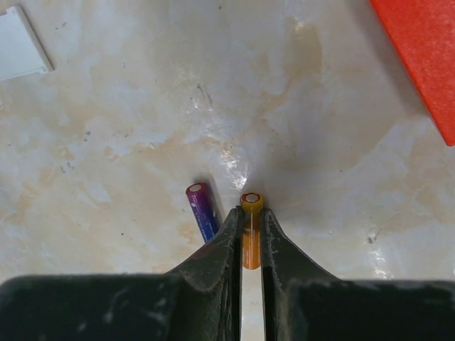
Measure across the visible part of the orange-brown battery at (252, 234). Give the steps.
Real span ~ 3.5 cm
Edges: (252, 192), (252, 269)
Span in pixels = 269 - 192 = 77 px
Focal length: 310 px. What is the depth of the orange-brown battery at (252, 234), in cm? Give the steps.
Depth = focal length * real span / span in pixels = 310 * 3.5 / 77 = 14.1 cm
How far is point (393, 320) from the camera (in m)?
0.032
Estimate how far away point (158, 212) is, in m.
0.169
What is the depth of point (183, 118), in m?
0.135
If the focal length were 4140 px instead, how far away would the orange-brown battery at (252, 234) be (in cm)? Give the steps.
Depth = focal length * real span / span in pixels = 4140 * 3.5 / 77 = 188.2 cm
